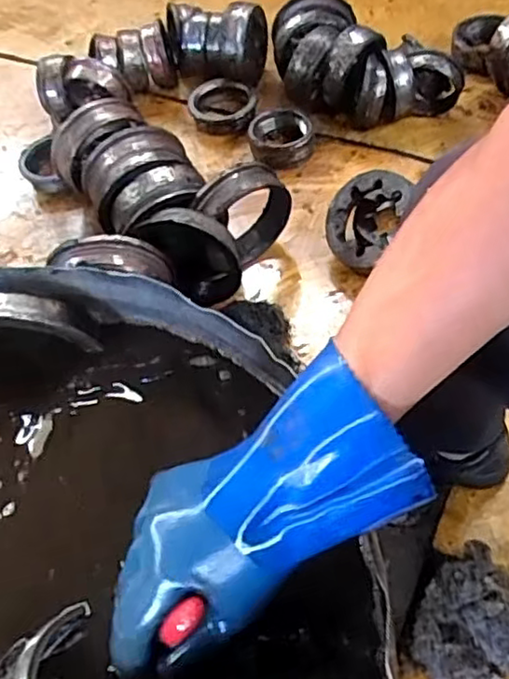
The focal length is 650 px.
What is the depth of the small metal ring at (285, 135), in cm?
133.7
